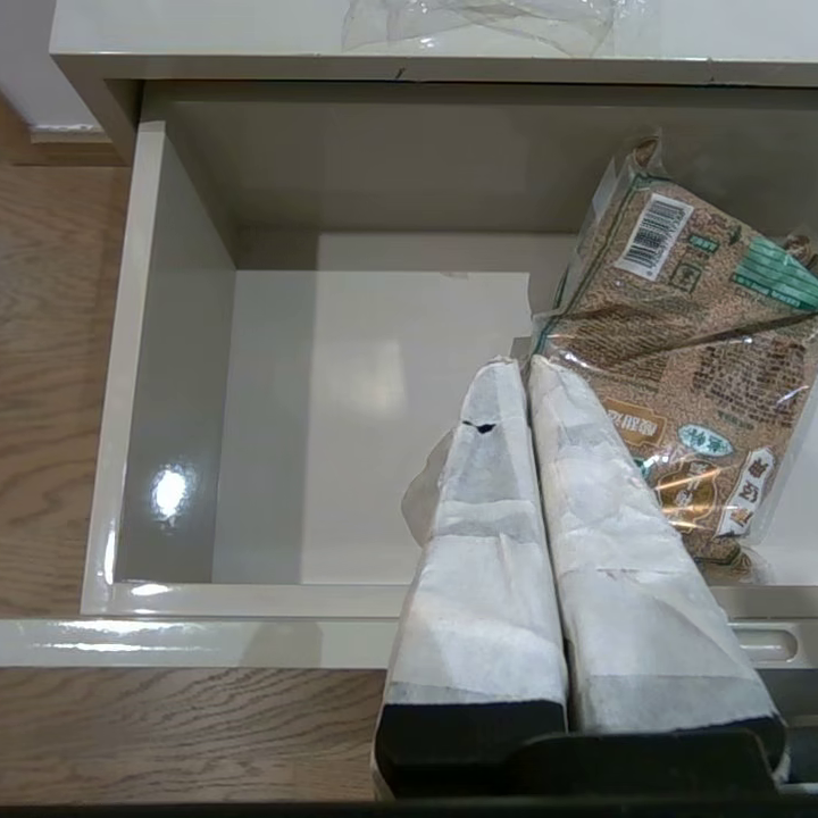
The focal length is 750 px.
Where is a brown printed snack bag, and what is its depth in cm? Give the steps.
Pixel: (692, 314)
Endpoints: (548, 315), (806, 397)
Size in pixels = √((806 - 548)² + (397 - 315)²) = 271 px
Physical size ≈ 18.1 cm
Depth = focal length · physical size / size in pixels = 750 · 18.1 / 271 = 50.1 cm
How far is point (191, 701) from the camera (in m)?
0.88
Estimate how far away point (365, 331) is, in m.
0.56
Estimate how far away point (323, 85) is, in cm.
40.5
